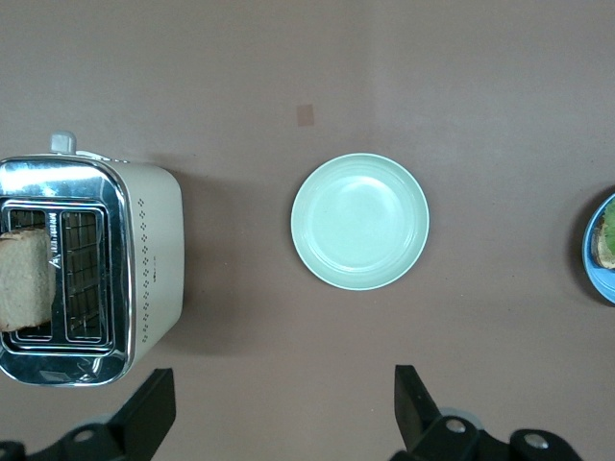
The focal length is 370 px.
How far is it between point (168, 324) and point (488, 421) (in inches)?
20.75

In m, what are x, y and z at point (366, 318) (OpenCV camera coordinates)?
(0.087, 0.130, 0.579)

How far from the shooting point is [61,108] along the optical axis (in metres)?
0.536

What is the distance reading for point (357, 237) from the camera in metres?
0.555

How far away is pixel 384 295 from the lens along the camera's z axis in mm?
574

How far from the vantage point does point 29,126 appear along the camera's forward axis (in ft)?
1.767

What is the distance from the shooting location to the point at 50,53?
0.526 meters

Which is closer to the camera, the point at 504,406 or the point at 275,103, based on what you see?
the point at 275,103

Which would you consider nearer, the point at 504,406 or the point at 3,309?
the point at 3,309

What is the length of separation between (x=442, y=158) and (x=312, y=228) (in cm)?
21.7

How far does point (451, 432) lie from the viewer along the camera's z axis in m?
0.101

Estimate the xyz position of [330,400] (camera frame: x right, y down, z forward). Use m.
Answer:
(0.031, 0.266, 0.597)

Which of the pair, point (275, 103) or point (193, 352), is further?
point (193, 352)

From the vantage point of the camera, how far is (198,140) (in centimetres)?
54.3

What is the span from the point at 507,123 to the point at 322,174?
283mm

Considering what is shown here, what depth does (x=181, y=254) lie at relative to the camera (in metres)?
0.537

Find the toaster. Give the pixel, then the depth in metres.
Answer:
(144, 260), 0.414 metres

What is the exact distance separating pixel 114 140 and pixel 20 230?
0.686ft
